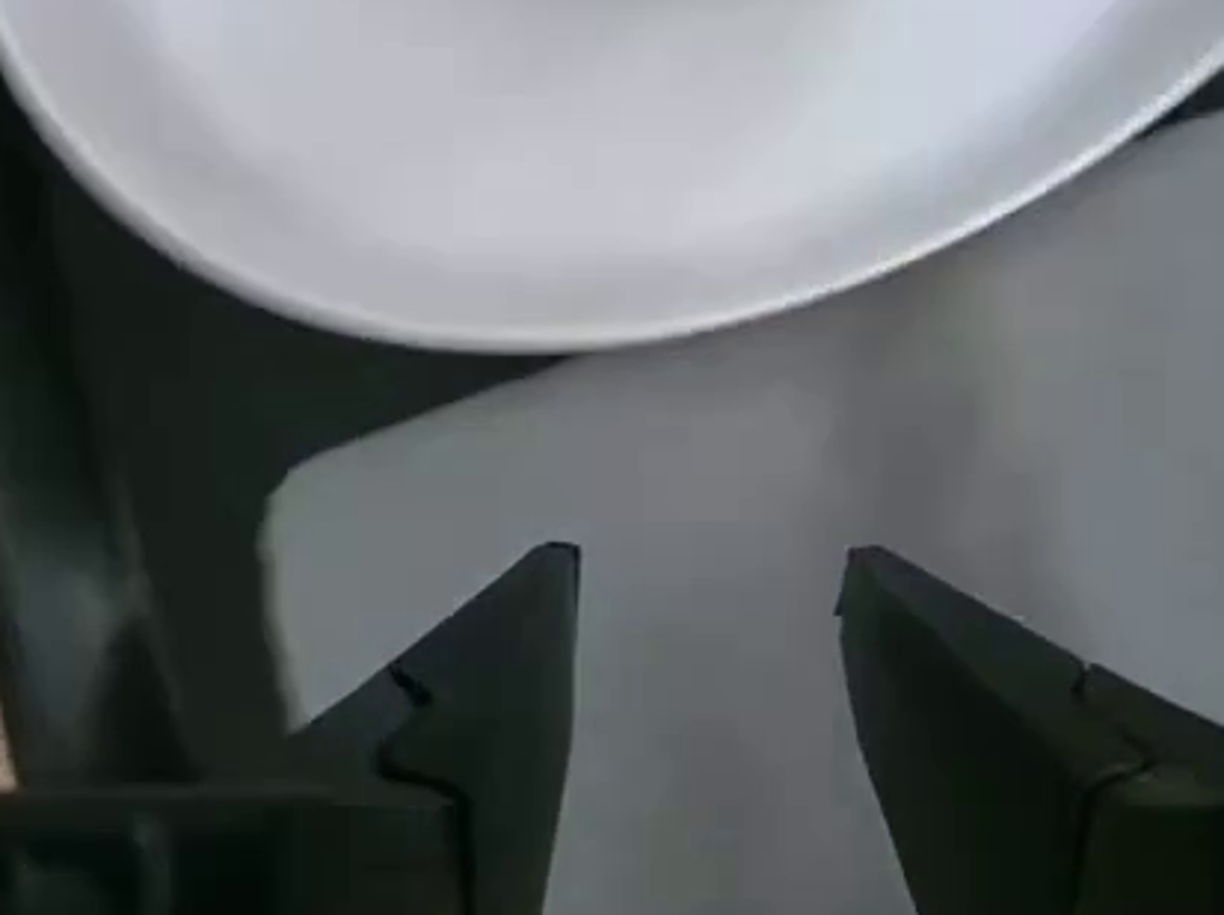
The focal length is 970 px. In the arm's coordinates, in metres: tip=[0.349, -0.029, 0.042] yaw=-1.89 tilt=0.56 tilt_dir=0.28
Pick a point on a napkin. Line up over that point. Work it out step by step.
Napkin: at (1178, 380)
Going straight down, the gripper lands at: (788, 580)
Offset right in the image: about 0.053 m
Offset up in the image: about 0.028 m
Image right, in the arm's axes = (cos(yaw), sin(yaw)) = (cos(-1.89), sin(-1.89)) = (-0.314, -0.949)
Image up, in the arm's axes = (-sin(yaw), cos(yaw)) = (0.949, -0.314)
Move = offset right * image right + offset up * image up = 0.053 * (-0.314, -0.949) + 0.028 * (0.949, -0.314) = (0.010, -0.059) m
Goal = tip + move = (0.349, -0.029) + (0.010, -0.059) = (0.359, -0.088) m
Distance to move = sqrt(0.010^2 + (-0.059)^2) = 0.060 m
Already lined up (within 0.02 m)? 0.060 >= 0.02, so no
